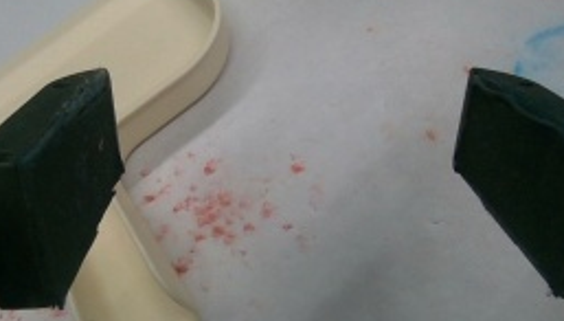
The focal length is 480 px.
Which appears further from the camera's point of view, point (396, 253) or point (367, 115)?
point (367, 115)

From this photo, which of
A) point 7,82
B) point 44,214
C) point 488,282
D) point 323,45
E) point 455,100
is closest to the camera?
point 44,214

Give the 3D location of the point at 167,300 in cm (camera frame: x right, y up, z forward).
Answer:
(-3.6, -4.4, 15.3)

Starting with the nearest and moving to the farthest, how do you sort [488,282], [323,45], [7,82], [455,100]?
[488,282]
[455,100]
[323,45]
[7,82]

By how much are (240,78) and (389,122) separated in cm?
6.3

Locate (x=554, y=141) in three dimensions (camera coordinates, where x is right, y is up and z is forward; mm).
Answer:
(43, 3, 77)

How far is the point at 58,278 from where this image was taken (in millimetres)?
79

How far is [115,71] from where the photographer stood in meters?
0.21

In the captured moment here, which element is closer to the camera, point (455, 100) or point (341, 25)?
point (455, 100)

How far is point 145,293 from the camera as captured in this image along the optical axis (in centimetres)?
15.7

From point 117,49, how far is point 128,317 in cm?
12.3

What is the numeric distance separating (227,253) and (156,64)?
0.311 ft

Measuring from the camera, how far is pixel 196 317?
147 mm

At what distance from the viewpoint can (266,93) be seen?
185 millimetres

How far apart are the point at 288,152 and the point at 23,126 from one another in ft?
0.33

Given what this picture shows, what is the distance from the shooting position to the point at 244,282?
0.495ft

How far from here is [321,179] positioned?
0.16 meters

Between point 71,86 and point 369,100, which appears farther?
point 369,100

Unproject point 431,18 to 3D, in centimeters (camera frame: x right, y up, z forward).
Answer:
(5.7, 5.5, 18.3)

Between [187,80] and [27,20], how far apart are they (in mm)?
133

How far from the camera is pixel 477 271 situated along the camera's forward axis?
0.14 m

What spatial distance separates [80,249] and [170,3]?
6.47 inches

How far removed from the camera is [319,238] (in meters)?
0.15
